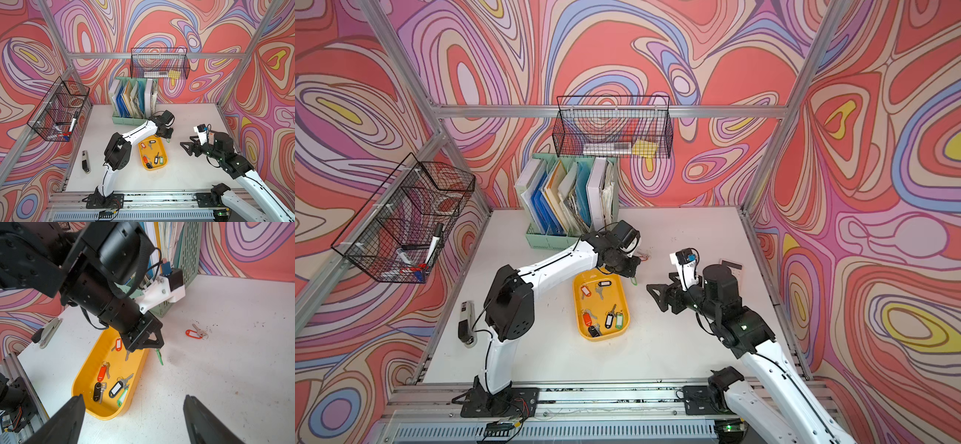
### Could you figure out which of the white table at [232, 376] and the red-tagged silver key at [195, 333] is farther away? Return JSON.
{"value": "red-tagged silver key"}

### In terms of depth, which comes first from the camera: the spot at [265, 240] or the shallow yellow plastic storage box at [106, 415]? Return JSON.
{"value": "shallow yellow plastic storage box at [106, 415]"}

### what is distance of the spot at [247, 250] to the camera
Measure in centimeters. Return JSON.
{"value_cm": 44.2}

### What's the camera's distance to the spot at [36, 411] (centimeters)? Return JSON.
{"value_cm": 35.6}

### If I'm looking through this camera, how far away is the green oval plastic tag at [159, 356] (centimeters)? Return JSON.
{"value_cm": 35.7}

